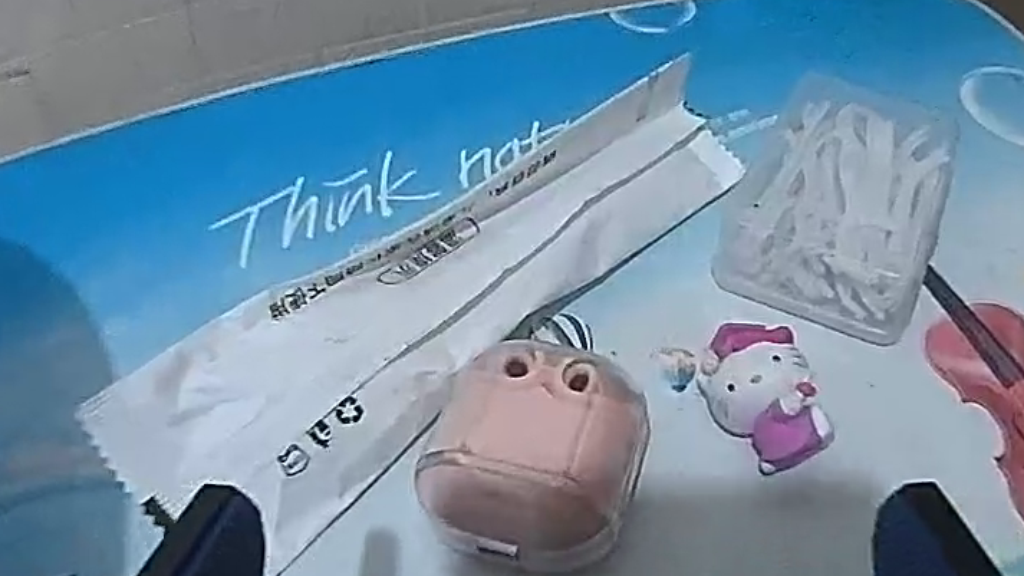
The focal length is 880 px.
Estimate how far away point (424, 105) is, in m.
0.29
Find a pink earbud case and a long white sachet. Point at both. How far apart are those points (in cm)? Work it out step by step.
Pink earbud case: at (537, 467), depth ≈ 16.1 cm
Long white sachet: at (430, 288), depth ≈ 20.1 cm
Offset across the image ≈ 4.1 cm
Depth offset = 20.1 - 16.1 = 4.0 cm
Straight-line distance = √(offset across the image² + depth offset²) = √(4.1² + 4.0²) = 5.7 cm
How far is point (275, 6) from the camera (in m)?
0.71
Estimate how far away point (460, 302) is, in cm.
20.1
